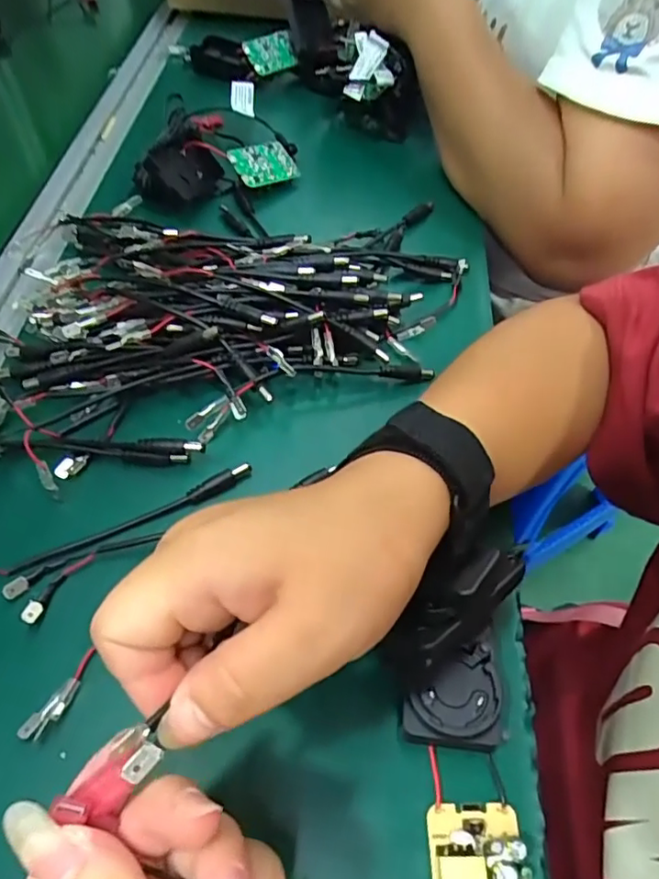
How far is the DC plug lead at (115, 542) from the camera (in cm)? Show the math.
Edge pixels: (20, 619), (248, 463)
Physical size ≈ 13.6 cm
Apparent size = sqrt((248 - 20)^2 + (619 - 463)^2) = 276 px
Focal length ≈ 580 px
Distance = focal length * physical size / apparent size = 580 * 13.6 / 276 = 28.6 cm
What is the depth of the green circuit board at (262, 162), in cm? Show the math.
Edge pixels: (234, 170), (293, 158)
Physical size ≈ 4.6 cm
Apparent size = sqrt((293 - 234)^2 + (170 - 158)^2) = 60 px
Distance = focal length * physical size / apparent size = 580 * 4.6 / 60 = 44.5 cm
